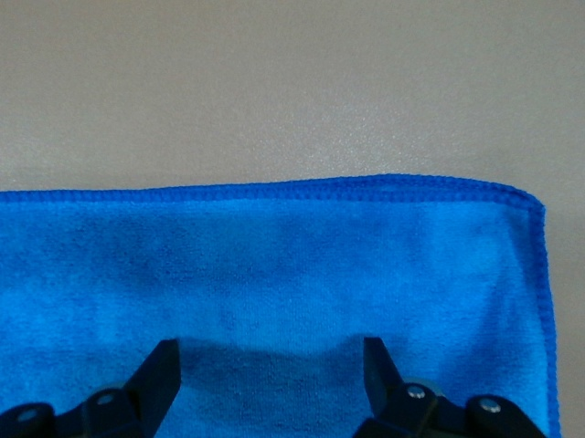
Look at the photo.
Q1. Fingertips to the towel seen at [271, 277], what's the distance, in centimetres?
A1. 3.8 cm

